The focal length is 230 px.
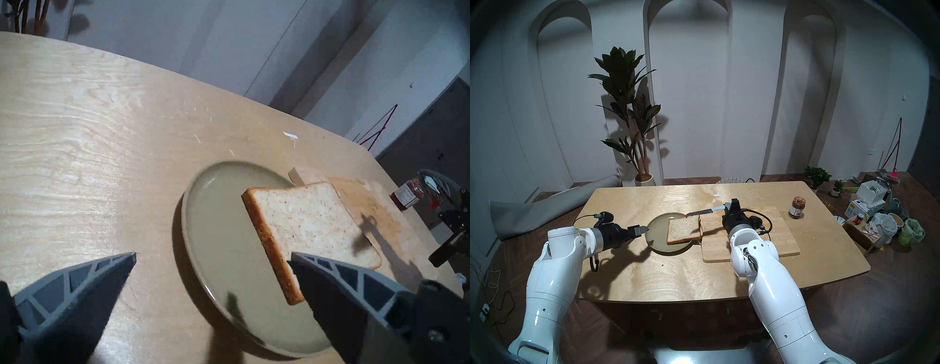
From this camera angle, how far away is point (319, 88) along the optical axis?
2.21m

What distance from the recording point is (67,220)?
5.72 inches

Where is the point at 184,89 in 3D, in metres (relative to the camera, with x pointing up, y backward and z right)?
(0.153, -0.373, -0.082)

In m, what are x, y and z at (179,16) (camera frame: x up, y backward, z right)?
(1.072, -1.383, -0.347)

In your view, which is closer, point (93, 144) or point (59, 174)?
point (59, 174)

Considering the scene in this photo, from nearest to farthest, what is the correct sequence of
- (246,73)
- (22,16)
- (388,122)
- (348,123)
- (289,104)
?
(22,16)
(246,73)
(289,104)
(348,123)
(388,122)

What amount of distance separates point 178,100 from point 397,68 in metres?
2.87

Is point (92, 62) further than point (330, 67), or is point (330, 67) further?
point (330, 67)

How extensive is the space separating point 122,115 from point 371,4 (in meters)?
2.52

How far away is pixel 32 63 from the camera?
0.22m

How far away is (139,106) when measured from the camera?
277 millimetres

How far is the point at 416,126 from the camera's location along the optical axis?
141.78 inches

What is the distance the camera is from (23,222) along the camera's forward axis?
0.414 feet

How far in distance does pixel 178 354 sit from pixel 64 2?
1.56 meters

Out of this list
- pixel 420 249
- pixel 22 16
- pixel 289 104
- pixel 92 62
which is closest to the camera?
pixel 92 62

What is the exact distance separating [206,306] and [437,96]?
15.814ft

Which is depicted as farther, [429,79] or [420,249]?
[429,79]

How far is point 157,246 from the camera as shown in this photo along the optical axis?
17.1 cm

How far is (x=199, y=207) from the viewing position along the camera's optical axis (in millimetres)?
203

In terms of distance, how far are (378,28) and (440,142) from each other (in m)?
2.65

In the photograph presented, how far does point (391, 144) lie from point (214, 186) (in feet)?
15.44

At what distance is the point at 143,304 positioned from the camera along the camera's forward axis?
0.453 feet

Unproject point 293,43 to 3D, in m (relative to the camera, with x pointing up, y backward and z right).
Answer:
(1.149, -1.867, 0.497)
